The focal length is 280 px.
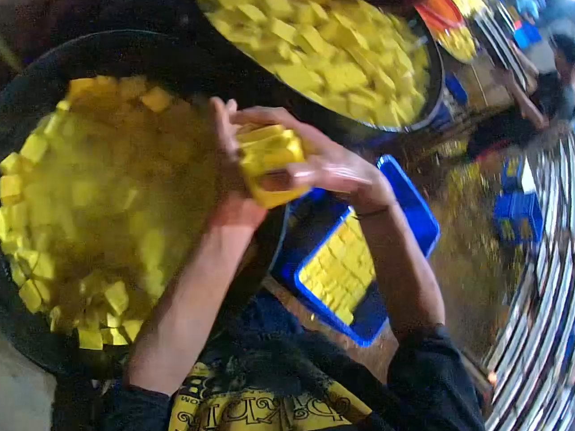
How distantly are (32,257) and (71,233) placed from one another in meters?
0.100

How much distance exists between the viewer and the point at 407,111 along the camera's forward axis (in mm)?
476

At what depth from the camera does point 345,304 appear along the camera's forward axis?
2.784 feet

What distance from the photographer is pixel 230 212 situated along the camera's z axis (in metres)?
0.266

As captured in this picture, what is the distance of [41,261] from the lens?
35.3cm

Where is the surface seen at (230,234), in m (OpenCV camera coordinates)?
(-0.057, 0.019, 0.272)

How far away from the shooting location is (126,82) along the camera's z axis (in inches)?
17.17

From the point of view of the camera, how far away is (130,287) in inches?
16.56

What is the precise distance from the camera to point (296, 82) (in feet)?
1.348

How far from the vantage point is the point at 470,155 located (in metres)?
2.039

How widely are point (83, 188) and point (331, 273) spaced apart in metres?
0.715

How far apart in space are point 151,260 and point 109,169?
0.194m

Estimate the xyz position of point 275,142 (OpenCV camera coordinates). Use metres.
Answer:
(-0.010, -0.068, 0.252)

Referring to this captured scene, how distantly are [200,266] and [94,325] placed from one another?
1.048 feet

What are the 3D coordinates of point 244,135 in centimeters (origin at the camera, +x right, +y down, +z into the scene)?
(-4.1, -7.9, 26.1)

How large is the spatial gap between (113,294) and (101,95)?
1.279 feet

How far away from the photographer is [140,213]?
455 mm
